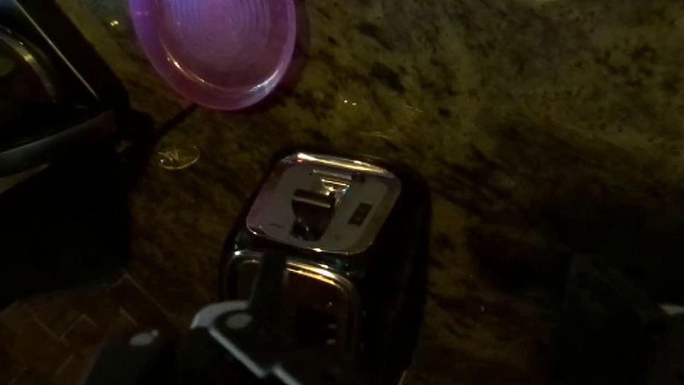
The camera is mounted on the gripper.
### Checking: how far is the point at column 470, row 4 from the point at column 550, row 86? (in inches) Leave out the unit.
4.1

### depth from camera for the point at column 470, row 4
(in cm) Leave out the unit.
47.9

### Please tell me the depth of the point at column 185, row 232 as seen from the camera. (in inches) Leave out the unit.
28.4

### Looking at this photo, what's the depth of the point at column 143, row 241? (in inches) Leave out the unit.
29.9

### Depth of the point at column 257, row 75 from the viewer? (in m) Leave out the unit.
0.549

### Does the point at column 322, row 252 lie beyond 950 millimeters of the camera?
No.

